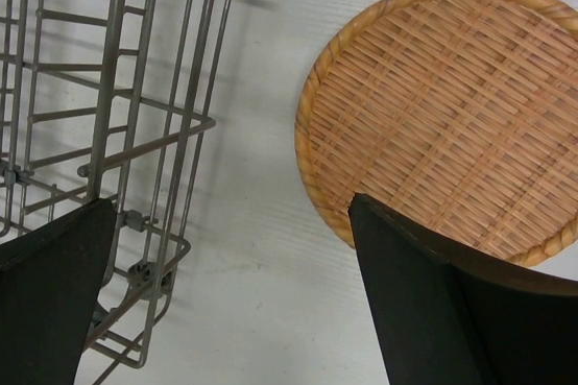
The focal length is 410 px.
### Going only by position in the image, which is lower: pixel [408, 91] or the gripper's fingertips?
The gripper's fingertips are lower in the image.

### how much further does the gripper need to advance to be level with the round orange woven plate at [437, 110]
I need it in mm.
Still 98 millimetres.

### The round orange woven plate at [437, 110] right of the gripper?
yes

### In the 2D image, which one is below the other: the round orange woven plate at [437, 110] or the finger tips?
The finger tips appear below the round orange woven plate at [437, 110] in the 2D image.

